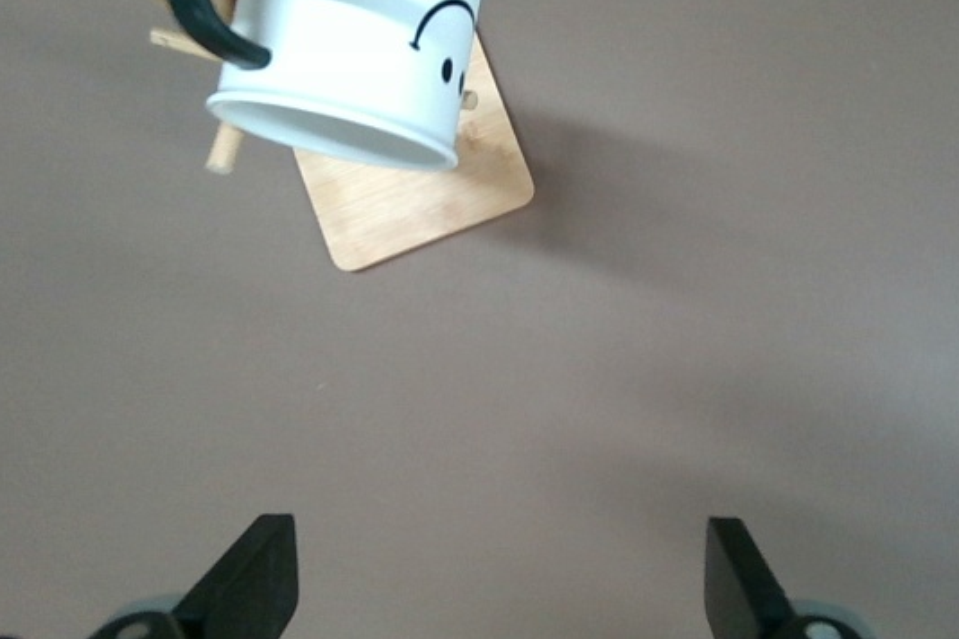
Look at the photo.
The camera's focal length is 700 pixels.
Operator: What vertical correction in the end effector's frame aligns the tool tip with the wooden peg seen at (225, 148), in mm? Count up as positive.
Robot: 111
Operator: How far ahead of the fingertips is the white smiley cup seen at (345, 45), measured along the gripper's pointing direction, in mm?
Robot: 79
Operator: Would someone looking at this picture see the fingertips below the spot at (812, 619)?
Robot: no
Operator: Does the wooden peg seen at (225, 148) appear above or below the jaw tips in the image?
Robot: above
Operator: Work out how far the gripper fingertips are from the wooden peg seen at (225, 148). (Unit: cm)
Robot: 21.7
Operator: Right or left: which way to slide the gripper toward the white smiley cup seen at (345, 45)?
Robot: left
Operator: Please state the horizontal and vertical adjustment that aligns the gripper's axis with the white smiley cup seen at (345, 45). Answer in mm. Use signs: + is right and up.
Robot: (-56, 138)
